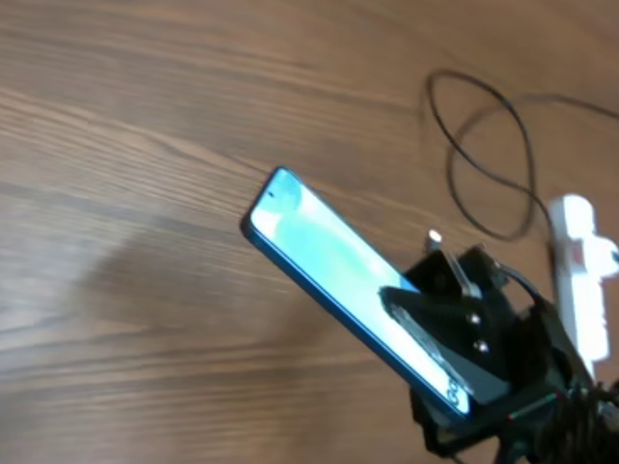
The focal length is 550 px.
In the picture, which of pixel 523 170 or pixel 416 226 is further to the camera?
pixel 523 170

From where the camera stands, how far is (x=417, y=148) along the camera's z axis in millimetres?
635

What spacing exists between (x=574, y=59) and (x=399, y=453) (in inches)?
25.01

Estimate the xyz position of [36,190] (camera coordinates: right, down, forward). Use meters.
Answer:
(-0.208, -0.031, 0.396)

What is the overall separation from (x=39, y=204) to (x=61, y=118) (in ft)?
0.236

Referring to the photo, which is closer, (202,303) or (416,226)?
(202,303)

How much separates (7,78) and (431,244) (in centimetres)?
44.8

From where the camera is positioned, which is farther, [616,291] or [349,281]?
[616,291]

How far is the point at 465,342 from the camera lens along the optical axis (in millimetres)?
314

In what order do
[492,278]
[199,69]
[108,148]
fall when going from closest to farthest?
[492,278], [108,148], [199,69]

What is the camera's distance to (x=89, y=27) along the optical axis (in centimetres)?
43.8

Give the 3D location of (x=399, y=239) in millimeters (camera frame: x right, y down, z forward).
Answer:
(94, 8, 600)

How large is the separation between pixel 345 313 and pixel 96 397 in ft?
0.762

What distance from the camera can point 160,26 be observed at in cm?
47.5

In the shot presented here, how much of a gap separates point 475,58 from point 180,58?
0.406 meters

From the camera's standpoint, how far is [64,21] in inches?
16.79

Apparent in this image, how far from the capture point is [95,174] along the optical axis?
16.68 inches

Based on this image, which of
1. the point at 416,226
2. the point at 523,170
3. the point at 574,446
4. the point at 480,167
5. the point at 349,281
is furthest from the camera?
the point at 523,170

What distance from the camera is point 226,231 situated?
48.3 centimetres

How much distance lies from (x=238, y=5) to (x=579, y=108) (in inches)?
22.03

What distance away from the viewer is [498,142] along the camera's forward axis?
0.720 meters

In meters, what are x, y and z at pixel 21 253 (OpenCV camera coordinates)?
(-0.214, 0.016, 0.385)

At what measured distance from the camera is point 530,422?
306 millimetres
